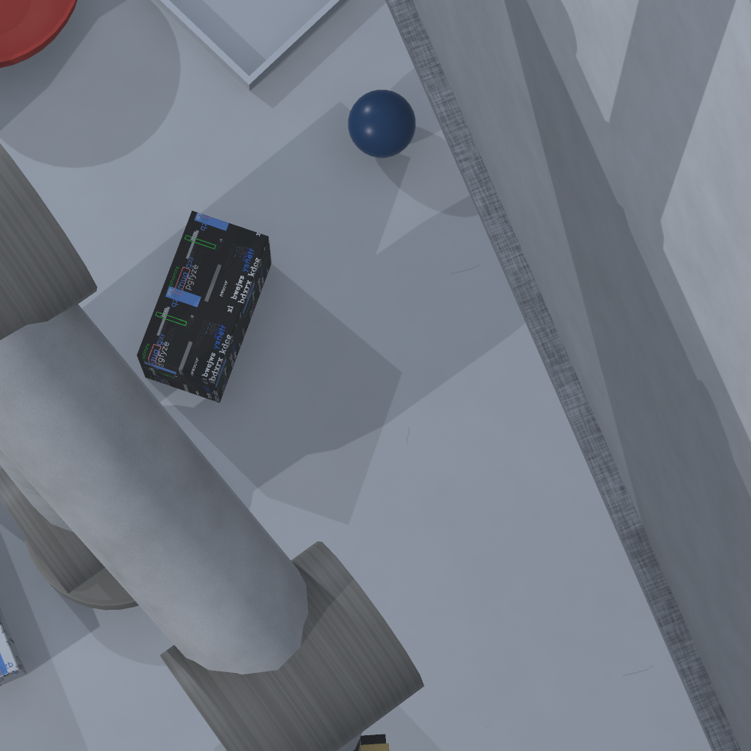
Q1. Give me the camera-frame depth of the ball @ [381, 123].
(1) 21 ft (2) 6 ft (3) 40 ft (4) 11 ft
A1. (2)

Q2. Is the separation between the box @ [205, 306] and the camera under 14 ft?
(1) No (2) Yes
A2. (2)

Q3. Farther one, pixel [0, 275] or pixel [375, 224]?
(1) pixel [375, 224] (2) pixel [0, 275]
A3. (1)

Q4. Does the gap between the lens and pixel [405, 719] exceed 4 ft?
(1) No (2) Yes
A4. (2)

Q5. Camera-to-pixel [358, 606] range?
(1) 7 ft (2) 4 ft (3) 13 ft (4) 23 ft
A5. (2)

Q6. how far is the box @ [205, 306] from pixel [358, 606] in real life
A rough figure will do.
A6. 2 ft

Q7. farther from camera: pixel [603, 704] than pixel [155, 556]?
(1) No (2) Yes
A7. (2)

